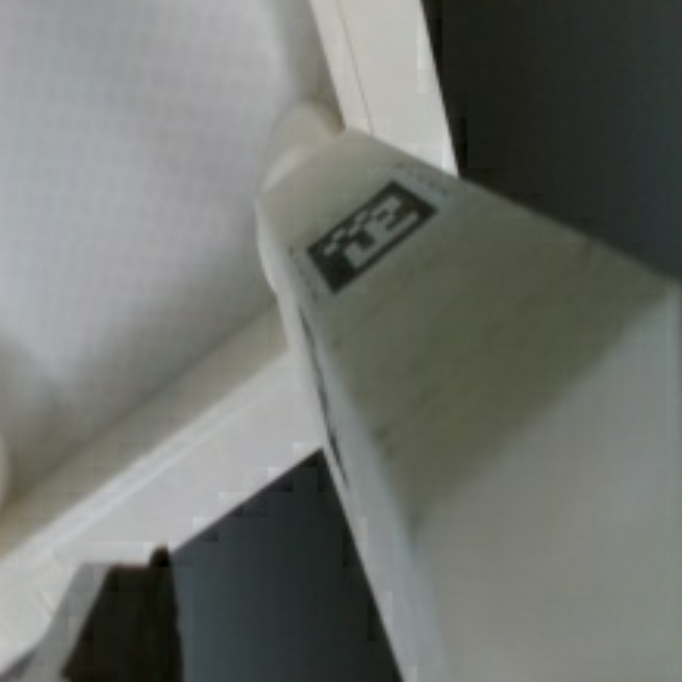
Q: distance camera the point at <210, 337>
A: 7.8 inches
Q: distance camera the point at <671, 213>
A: 7.5 inches
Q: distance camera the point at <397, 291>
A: 3.2 inches
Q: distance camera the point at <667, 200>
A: 7.4 inches
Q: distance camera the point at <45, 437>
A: 8.2 inches
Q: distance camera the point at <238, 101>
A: 6.7 inches
